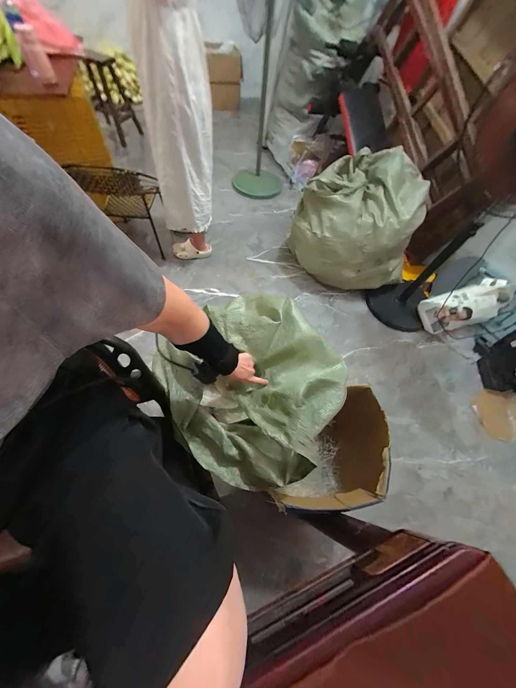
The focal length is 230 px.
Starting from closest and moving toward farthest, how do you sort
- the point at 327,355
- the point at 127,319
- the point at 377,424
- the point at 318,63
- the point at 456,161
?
the point at 127,319, the point at 327,355, the point at 377,424, the point at 456,161, the point at 318,63

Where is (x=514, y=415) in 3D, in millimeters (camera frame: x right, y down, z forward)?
(1329, 370, 1206)

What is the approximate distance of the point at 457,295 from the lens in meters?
1.30

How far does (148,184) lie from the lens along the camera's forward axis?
1187 millimetres

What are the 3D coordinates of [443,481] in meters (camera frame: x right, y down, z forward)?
(0.844, 0.626, 1.055)

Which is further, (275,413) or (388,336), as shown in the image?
(388,336)

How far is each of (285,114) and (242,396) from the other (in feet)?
8.11

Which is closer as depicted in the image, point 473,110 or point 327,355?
point 327,355

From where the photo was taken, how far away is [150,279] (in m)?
0.27

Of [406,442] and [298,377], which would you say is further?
[406,442]

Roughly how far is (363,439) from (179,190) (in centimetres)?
138.4

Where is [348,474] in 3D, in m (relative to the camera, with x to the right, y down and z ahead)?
(0.370, 0.529, 0.942)

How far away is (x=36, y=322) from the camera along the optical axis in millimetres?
181

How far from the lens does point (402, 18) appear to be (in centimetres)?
131.0

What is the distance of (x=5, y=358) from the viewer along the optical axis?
0.18 m

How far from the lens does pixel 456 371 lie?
4.358 ft

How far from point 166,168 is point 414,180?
127.1 centimetres

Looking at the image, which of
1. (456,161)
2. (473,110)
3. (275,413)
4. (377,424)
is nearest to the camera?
(275,413)

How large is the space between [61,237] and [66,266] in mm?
23

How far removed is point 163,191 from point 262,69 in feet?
5.72

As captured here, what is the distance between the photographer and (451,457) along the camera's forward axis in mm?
1124

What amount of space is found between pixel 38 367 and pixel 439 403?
1599 mm

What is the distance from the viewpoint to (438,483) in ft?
3.47
